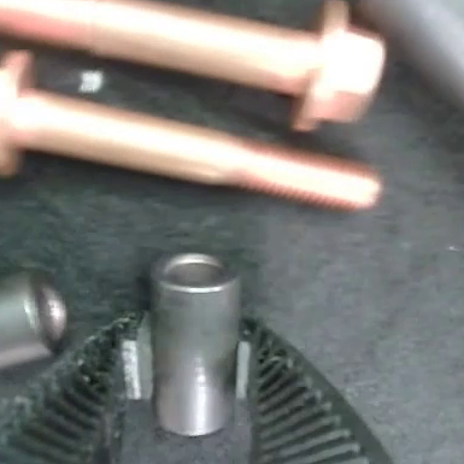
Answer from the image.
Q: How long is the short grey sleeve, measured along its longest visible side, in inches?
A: 1.6
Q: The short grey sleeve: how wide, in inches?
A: 0.7
